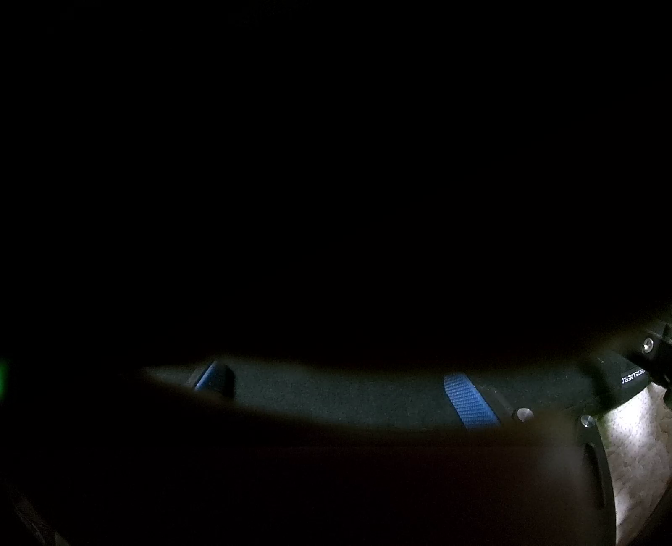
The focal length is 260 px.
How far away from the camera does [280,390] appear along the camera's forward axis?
0.327 ft

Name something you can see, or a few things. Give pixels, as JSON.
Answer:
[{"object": "white-lettered hem label", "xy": [630, 376]}]

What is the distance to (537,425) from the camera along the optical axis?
0.176ft
